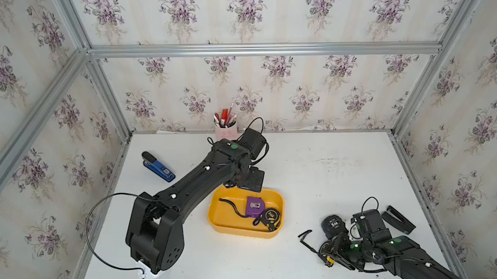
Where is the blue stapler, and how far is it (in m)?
(152, 164), 1.080 m
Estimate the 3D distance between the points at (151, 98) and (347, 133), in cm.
84.2
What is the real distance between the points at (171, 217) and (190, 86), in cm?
73.9
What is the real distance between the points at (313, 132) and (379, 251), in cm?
71.3
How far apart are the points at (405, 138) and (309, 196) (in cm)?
55.3
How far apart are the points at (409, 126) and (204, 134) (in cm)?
87.8
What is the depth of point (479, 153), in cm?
85.6
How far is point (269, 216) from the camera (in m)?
0.933
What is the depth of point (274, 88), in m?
1.121
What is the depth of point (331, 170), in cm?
110.6
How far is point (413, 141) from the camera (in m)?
1.193
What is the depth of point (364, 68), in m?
1.051
